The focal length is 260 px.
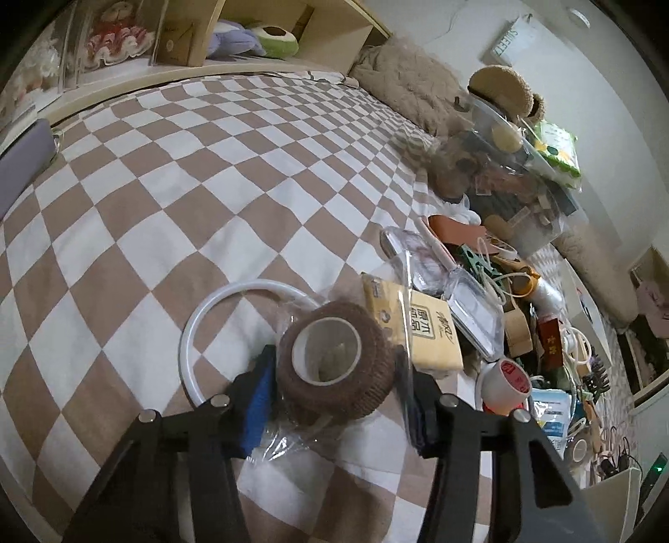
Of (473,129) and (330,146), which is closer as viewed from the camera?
(330,146)

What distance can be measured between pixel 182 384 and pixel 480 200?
53.0 cm

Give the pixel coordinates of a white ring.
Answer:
(193, 324)

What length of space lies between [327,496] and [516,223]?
0.570m

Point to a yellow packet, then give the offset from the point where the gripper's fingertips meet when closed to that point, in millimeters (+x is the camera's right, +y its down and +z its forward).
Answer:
(427, 334), offset (55, -7, 9)

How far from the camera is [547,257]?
0.604 m

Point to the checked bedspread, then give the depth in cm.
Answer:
(167, 201), 13.3 cm

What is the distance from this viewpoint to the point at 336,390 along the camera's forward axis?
8.8 cm

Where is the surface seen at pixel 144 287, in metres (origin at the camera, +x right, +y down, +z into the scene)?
(-0.091, 0.000, 0.101)

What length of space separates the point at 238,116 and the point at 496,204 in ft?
1.554

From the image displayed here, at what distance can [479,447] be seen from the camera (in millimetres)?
52

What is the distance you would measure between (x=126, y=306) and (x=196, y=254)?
1.92 inches

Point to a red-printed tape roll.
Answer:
(506,380)

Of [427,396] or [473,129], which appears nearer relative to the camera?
[427,396]

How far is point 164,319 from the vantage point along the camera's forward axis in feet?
0.325

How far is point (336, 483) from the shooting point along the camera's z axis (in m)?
0.092

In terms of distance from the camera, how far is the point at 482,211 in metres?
0.438

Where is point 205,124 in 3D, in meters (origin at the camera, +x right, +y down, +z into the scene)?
(-0.129, -0.165, 0.200)

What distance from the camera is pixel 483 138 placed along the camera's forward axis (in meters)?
0.329

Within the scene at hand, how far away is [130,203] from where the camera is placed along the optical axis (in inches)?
4.65

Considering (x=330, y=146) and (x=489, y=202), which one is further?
(x=489, y=202)
